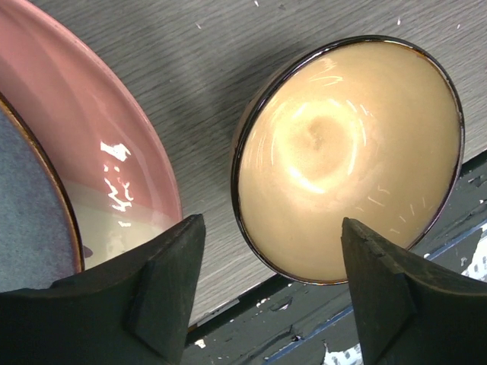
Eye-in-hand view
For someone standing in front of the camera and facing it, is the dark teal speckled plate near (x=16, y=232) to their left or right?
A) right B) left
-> A
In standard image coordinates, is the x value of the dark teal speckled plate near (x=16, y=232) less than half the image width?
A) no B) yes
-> B
